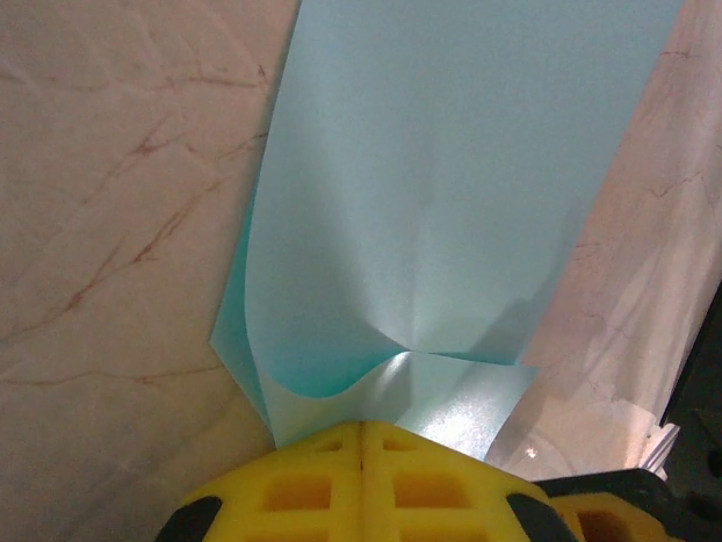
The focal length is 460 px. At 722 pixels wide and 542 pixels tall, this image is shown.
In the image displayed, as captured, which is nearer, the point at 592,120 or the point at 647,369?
the point at 592,120

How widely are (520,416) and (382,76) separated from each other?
0.422ft

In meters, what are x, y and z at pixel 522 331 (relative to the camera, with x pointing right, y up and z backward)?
(0.047, -0.018, -0.133)

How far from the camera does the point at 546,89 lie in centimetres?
9.9

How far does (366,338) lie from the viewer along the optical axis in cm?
8.6

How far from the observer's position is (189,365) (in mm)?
62

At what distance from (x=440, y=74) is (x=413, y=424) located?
2.93 inches

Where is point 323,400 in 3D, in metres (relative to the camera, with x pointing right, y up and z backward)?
(-0.007, -0.024, -0.083)

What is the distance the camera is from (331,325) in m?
0.079

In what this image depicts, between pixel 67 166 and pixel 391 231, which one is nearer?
pixel 67 166

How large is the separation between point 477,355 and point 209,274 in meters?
0.080

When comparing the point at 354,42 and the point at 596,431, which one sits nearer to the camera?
the point at 354,42

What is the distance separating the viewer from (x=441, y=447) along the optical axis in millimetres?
77

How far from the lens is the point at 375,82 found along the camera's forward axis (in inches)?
2.67

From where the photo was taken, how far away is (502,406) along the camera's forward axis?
13.5 centimetres

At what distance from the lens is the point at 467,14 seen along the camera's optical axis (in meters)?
0.076

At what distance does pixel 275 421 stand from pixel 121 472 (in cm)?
2.4

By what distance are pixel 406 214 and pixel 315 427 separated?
42 mm

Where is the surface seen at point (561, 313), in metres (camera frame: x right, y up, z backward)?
(0.066, -0.014, -0.149)

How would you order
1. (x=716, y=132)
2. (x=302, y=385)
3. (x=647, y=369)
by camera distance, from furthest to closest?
1. (x=647, y=369)
2. (x=716, y=132)
3. (x=302, y=385)

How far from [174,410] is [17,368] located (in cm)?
2.1

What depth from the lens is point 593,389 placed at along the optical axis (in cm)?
21.0

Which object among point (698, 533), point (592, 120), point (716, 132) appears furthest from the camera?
point (716, 132)
